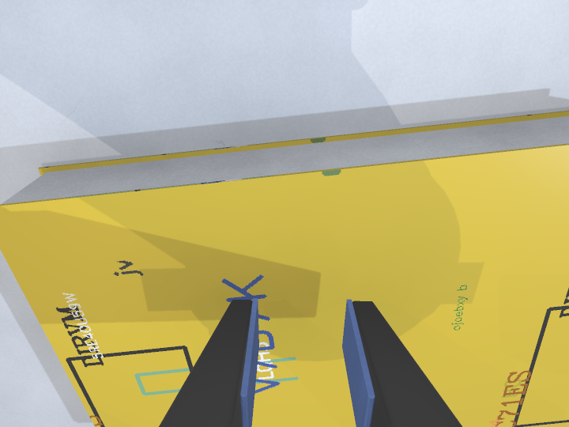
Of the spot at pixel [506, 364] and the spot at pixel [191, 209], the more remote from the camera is the spot at pixel [506, 364].
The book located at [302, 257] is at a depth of 10.5 centimetres.
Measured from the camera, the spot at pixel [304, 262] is 10.6 centimetres away.
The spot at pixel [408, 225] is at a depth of 10.1 centimetres.
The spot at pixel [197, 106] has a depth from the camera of 11.3 centimetres.
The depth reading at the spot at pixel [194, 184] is 9.4 centimetres.
